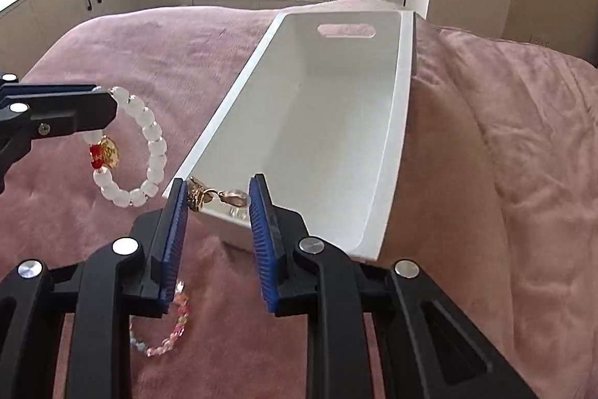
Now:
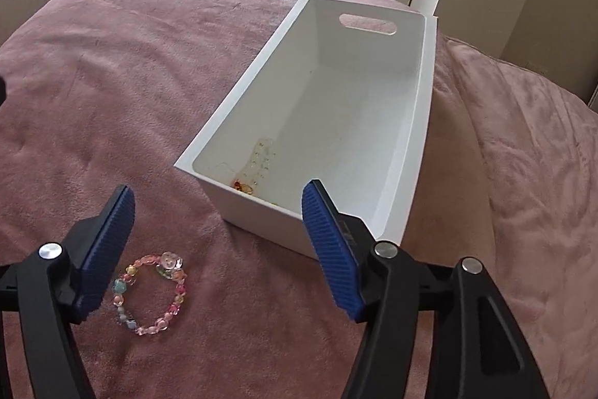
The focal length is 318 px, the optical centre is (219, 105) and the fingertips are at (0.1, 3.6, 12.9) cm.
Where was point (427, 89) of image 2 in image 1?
[405, 86]
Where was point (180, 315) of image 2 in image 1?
[184, 335]
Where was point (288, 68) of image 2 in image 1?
[271, 86]
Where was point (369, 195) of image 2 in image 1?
[362, 200]
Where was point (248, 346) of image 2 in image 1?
[250, 361]
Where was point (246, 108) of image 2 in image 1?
[228, 131]
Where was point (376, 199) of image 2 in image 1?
[368, 203]
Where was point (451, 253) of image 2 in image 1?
[455, 248]
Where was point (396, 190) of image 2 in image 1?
[376, 191]
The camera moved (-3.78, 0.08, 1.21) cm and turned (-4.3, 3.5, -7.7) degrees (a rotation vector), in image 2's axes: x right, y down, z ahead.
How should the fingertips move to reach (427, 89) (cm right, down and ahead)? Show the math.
Match in image 1: (405, 86)
Lens distortion: too large to triangulate
Depth: about 24.0 cm
Right of the camera: about 18.6 cm
Down from the camera: about -1.4 cm
From the fingertips = (right, down, depth) - fingertips = (18.6, -1.4, 24.0) - (0.1, 3.6, 12.9) = (18.5, -5.0, 11.1) cm
Would the fingertips close on that exact spot? no
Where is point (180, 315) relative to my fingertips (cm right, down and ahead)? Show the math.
Match in image 1: (184, 335)
Lens distortion: too large to triangulate
Depth: about 23.2 cm
Right of the camera: about -3.4 cm
Down from the camera: about 18.4 cm
From the fingertips = (right, down, depth) - fingertips = (-3.4, 18.4, 23.2) - (0.1, 3.6, 12.9) = (-3.5, 14.8, 10.3) cm
Would the fingertips close on that exact spot? no
